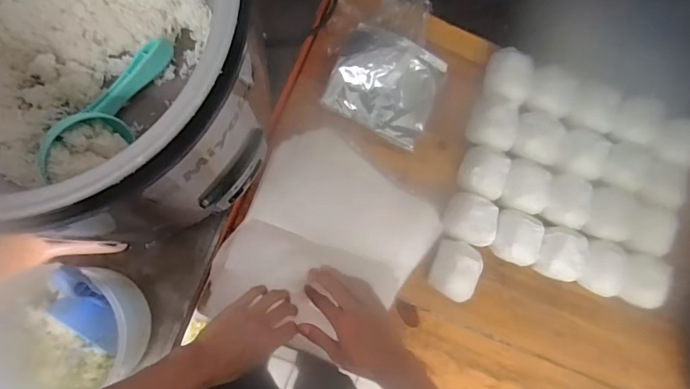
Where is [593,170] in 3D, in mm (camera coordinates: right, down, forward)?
(406, -38, 740)

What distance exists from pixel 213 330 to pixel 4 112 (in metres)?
0.343

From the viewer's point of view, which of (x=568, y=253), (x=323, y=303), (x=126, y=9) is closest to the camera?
(x=126, y=9)

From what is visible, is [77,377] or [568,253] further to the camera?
[568,253]

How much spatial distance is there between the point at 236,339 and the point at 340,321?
13.2 centimetres

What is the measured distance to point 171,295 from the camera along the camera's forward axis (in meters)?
0.610

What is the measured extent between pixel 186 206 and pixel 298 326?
209mm

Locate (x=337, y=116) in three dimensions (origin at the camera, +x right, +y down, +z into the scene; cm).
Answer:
(-1.3, -12.3, 70.9)

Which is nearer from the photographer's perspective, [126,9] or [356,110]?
[126,9]

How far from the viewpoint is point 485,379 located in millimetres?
693

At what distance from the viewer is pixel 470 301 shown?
698 mm

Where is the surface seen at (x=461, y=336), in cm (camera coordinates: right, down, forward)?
(18.1, 22.1, 69.4)

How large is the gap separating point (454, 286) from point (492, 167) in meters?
0.192

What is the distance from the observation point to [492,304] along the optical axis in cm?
70.0

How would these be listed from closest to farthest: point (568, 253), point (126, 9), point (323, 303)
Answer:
point (126, 9) → point (323, 303) → point (568, 253)

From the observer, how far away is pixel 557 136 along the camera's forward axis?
0.731 metres

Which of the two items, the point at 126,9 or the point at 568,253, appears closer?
the point at 126,9

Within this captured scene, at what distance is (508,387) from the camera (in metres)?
0.696

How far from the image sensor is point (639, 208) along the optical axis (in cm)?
72.4

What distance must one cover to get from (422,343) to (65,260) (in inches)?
20.51

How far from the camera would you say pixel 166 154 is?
332 millimetres

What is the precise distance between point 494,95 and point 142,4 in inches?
20.52

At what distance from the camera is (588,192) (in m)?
0.713
